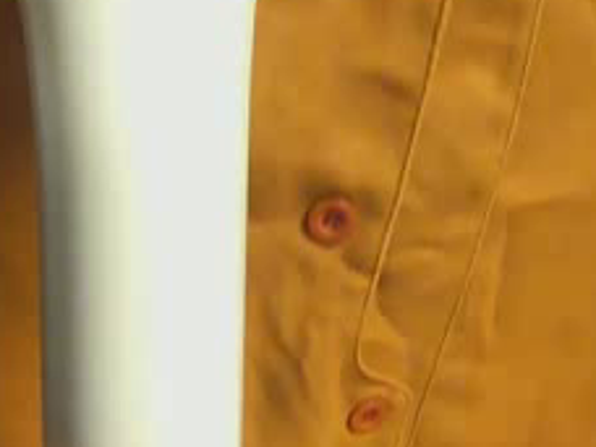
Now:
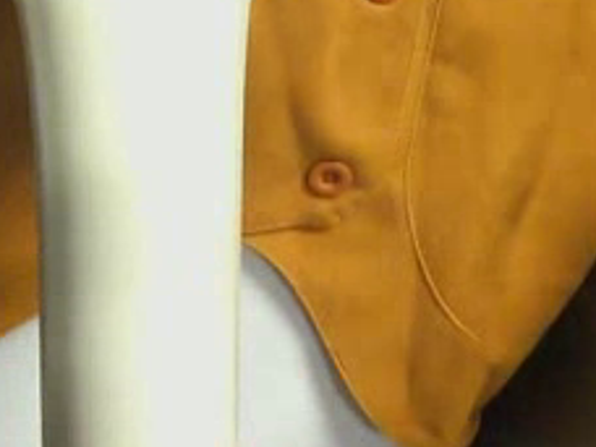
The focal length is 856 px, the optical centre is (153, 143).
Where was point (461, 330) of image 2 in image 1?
out of view
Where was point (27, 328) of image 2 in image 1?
out of view
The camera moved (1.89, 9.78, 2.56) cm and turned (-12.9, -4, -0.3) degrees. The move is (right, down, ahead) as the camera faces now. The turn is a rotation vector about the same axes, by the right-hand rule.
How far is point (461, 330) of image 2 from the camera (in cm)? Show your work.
In image 1: out of view, so can't triangulate
Depth ≈ 30.0 cm
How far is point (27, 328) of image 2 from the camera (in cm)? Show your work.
In image 1: out of view, so can't triangulate
Depth ≈ 31.3 cm
